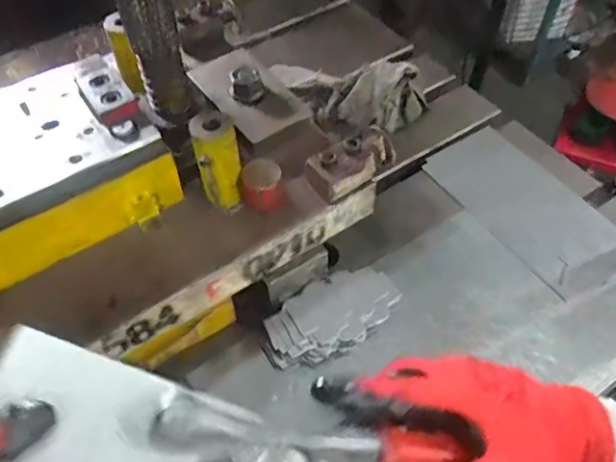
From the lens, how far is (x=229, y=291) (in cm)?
54.5

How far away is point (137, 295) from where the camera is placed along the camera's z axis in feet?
1.727

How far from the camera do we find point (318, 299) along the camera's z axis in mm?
610

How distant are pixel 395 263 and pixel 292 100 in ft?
0.752

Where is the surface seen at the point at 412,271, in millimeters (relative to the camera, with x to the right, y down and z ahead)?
(125, 49, 668)

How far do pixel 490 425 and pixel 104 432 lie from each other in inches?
8.44

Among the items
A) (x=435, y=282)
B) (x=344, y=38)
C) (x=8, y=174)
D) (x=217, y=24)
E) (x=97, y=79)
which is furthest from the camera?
(x=344, y=38)

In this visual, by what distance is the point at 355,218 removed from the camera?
610 millimetres

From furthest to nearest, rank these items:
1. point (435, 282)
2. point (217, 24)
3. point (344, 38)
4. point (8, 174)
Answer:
1. point (344, 38)
2. point (217, 24)
3. point (435, 282)
4. point (8, 174)

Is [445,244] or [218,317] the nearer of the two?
[218,317]

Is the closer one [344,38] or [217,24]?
[217,24]

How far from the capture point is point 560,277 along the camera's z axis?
0.644 m

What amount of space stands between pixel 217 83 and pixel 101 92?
0.149 m

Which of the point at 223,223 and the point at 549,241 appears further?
the point at 549,241

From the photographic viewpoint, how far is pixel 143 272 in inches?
20.98

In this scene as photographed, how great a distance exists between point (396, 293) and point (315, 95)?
33.2 centimetres

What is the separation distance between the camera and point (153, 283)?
0.532 metres

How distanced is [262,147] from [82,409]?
37.1 centimetres

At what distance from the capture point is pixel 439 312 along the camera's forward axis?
642 millimetres

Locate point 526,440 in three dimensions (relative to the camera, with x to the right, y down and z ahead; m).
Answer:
(0.124, 0.119, 0.317)

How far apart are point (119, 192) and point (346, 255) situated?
30.6cm

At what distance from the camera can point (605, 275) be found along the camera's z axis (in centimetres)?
64.1

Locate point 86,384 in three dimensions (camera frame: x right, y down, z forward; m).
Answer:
(-0.119, 0.083, 0.300)
